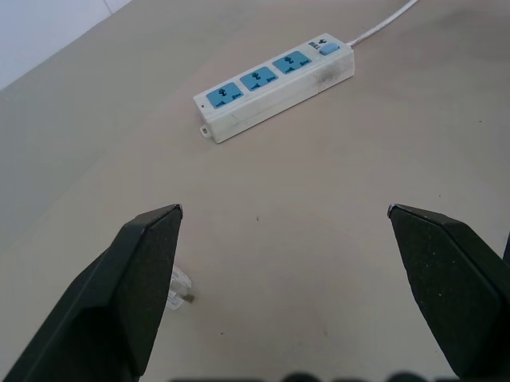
How much is the width of the power strip?
5.8 centimetres.
length the power strip please
17.1 centimetres.
